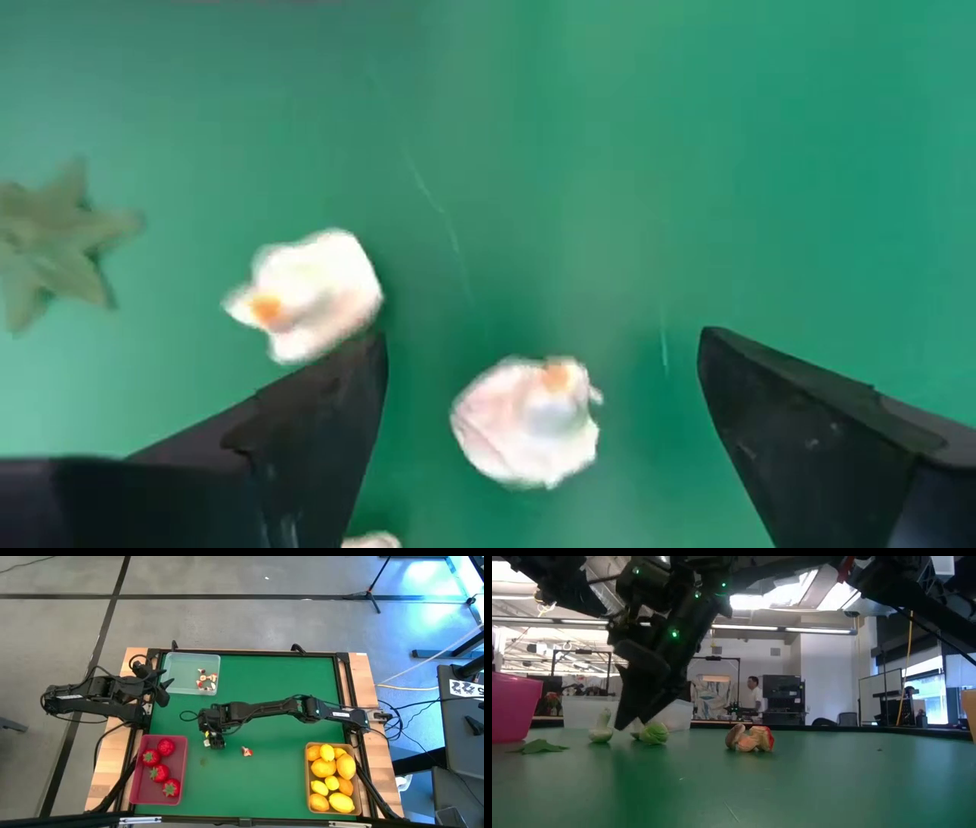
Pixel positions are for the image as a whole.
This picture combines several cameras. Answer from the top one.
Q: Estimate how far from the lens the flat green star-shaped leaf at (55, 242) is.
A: 12.7 cm
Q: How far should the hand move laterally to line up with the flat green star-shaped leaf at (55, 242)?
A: 12.2 cm left
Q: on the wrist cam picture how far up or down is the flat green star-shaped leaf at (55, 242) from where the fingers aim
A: 1.9 cm up
